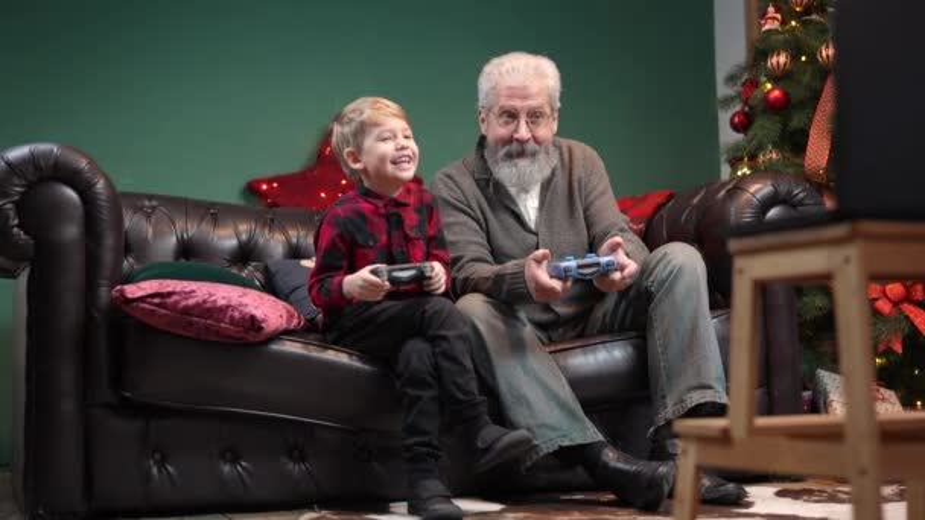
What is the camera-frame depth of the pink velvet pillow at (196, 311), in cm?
226.8
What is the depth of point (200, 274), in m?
2.660
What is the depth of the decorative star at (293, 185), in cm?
379.6
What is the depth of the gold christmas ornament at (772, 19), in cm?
392.0
